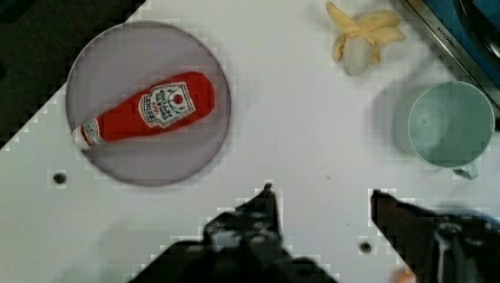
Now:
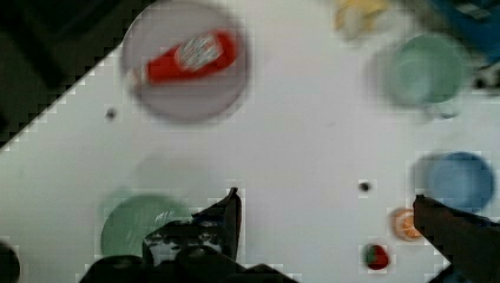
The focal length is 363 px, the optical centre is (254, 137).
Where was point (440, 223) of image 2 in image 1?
on the gripper
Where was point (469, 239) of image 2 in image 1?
on the gripper
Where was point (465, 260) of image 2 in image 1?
on the gripper
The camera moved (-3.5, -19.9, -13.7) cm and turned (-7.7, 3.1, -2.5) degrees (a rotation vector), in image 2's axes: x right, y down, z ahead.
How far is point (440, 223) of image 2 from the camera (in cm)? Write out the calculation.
Match in image 1: it moves with the camera, so can't triangulate
Depth by eye ≈ 15.0 cm
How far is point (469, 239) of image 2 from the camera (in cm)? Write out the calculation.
Match in image 1: it moves with the camera, so can't triangulate
Depth by eye ≈ 12.9 cm
